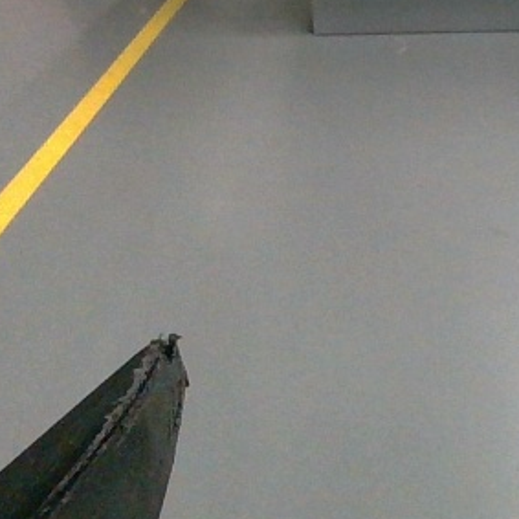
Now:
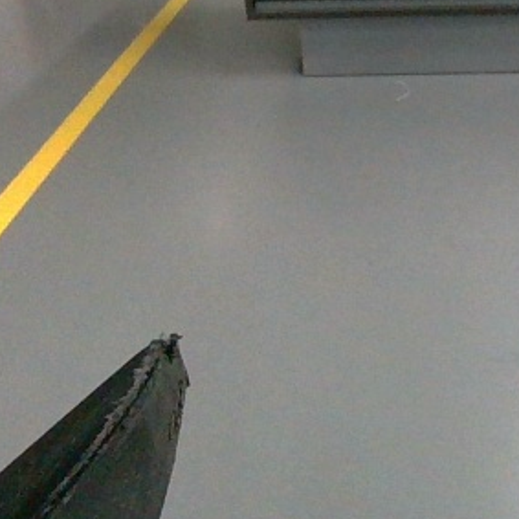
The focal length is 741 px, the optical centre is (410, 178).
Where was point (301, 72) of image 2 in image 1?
[312, 32]
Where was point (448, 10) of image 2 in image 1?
out of view
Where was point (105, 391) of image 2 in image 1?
on the gripper
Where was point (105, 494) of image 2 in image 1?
on the gripper
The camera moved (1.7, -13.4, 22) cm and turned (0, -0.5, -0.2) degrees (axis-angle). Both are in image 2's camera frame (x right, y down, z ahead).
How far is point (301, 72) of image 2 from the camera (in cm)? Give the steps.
In image 1: (312, 32)
Lens distortion: small
Without the rotation = (312, 32) rotated by (0, 0.5, 0.2) degrees = (319, 32)
Shift in y = 32 - 72 = -40 px
Pixels from centre = 32 - 178 = -146 px
Depth = (focal length × move down - pixels from centre × move ahead) / shift = (741 × (-13.4) - (-146) × 22) / (-40) = (-9929.4 - (-3212)) / (-40) = -6717.4 / (-40) = 167.9 cm
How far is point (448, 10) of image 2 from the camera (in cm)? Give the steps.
In image 1: out of view, so can't triangulate
Estimated depth ≈ 150.7 cm
